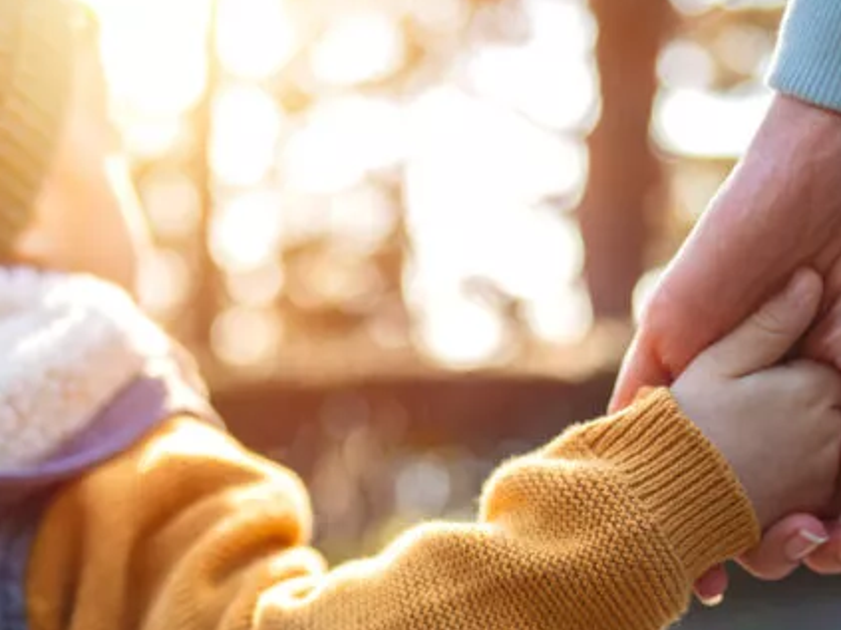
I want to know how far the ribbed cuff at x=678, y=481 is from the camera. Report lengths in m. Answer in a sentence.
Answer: The ribbed cuff at x=678, y=481 has a depth from the camera of 0.634 meters.
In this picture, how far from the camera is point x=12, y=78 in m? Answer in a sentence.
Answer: From the viewpoint of this photo, point x=12, y=78 is 0.821 meters away.
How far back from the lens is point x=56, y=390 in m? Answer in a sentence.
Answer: In this image, the depth of point x=56, y=390 is roughly 0.760 meters.
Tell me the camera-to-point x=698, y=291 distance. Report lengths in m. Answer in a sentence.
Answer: In camera coordinates, point x=698, y=291 has a depth of 0.680 meters.
